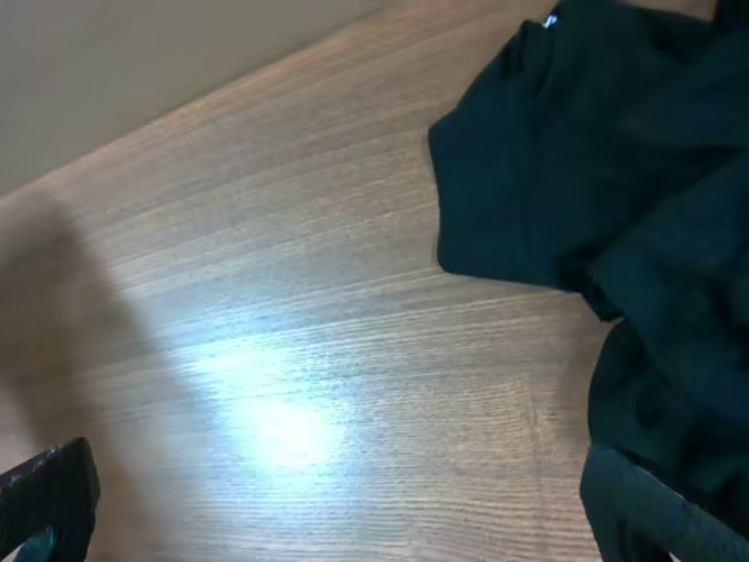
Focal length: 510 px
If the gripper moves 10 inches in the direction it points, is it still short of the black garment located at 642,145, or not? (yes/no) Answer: No
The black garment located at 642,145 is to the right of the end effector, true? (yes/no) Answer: Yes
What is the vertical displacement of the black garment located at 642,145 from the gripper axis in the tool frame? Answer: You need 1.2 inches up.
